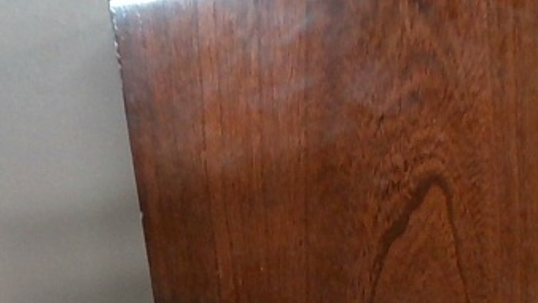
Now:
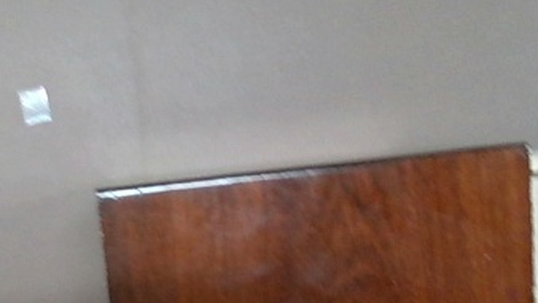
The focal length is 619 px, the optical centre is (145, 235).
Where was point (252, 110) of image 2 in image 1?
out of view
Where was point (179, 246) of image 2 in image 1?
[206, 58]
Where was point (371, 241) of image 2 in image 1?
[432, 46]
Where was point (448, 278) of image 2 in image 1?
[519, 89]
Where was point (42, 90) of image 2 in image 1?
out of view
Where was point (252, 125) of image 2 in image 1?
out of view
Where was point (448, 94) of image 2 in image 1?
out of view
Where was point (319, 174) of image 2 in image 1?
out of view
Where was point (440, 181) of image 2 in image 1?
out of view
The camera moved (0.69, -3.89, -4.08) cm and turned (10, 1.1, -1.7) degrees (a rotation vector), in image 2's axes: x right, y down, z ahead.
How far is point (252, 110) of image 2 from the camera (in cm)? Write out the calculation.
Match in image 1: out of view, so can't triangulate
Estimated depth ≈ 56.1 cm
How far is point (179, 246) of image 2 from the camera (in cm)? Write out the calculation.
Match in image 1: (206, 58)
Lens distortion: small
Corrected for the turn = (206, 58) rotated by (-10, -1.1, 1.7) degrees = (196, 172)
Shift in y = 172 − 246 = -74 px
Pixels from centre = 172 − 235 = -63 px
Depth = (focal length × move down − pixels from centre × move ahead) ÷ shift = (619 × (-3.89) − (-63) × (-4.08)) ÷ (-74) = (-2407.91 − 257.04) ÷ (-74) = -2664.95 ÷ (-74) = 36.0 cm
